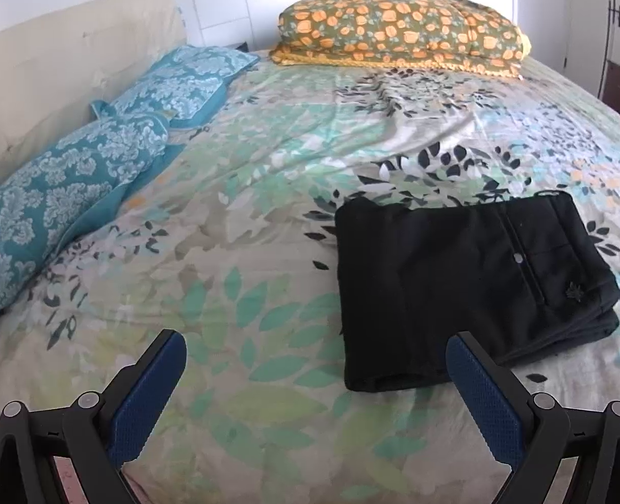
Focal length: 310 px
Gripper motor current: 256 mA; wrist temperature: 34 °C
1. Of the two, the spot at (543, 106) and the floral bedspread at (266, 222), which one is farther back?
spot at (543, 106)
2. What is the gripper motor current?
256 mA
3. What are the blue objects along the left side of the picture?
They are pillows with a white floral pattern.
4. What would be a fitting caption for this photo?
Gripper reaching toward folded black clothing
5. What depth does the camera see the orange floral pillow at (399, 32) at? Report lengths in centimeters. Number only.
83.6
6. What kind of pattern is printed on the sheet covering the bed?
Leaves and flowers
